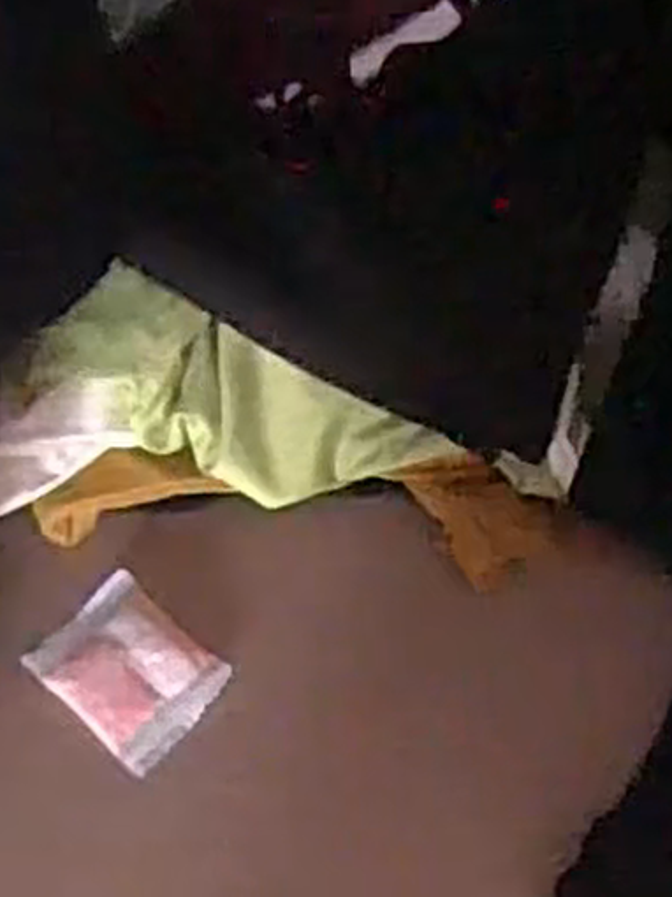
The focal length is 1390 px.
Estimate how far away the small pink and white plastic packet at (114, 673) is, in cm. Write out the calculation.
Opposite edges: (74, 614), (191, 730)
True size ≈ 4.7 cm
Apparent size = √((191 − 74)² + (730 − 614)²) = 165 px
Distance from the camera = focal length × true size ÷ apparent size = 1390 × 4.7 ÷ 165 = 39.6 cm
